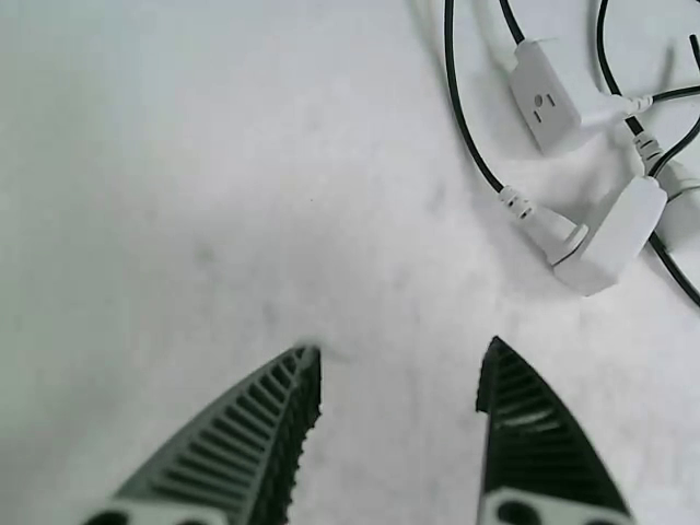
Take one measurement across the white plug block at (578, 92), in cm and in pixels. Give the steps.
Real span ≈ 4.2 cm
Endpoints: (549, 40), (600, 130)
Apparent span = sqrt((600 - 549)^2 + (130 - 40)^2) = 103 px
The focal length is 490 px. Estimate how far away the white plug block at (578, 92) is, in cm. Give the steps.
Distance = focal length * real span / apparent span = 490 * 4.2 / 103 = 20.0 cm
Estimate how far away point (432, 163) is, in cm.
20.1
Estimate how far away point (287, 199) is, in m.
0.18
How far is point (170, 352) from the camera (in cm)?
16.5
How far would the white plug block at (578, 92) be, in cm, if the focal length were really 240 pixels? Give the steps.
Distance = focal length * real span / apparent span = 240 * 4.2 / 103 = 9.8 cm
